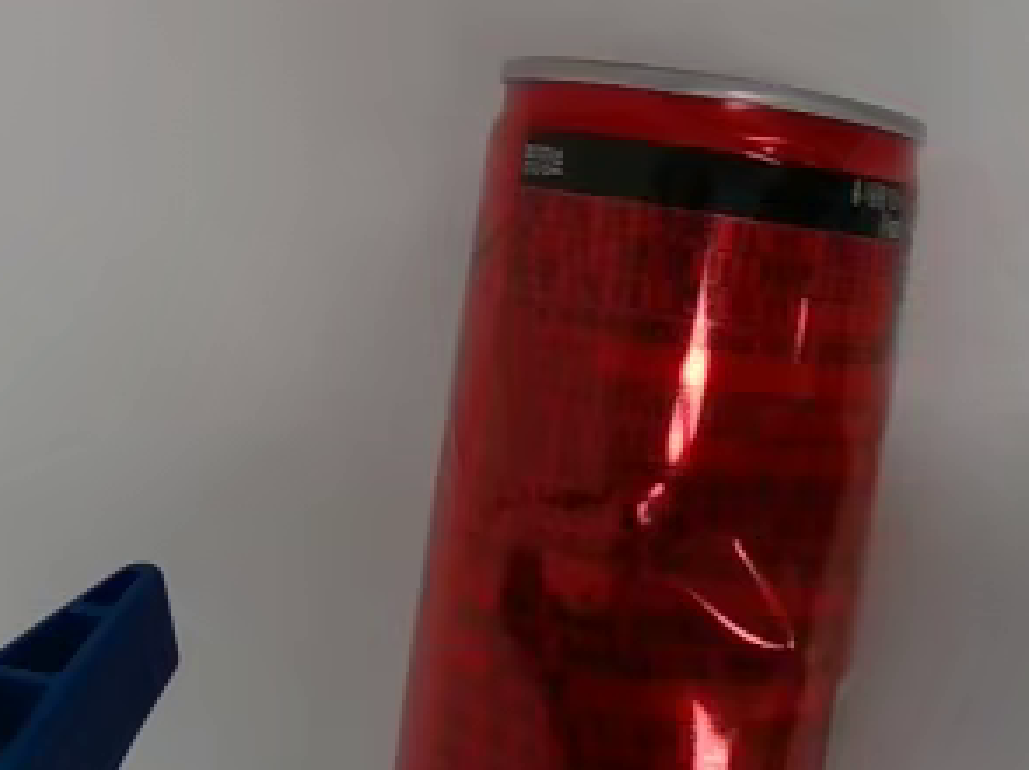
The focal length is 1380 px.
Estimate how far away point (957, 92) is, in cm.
18.2
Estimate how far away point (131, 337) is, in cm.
21.7
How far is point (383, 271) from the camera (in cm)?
20.5
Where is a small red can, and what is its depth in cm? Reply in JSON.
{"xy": [659, 470], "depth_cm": 14.6}
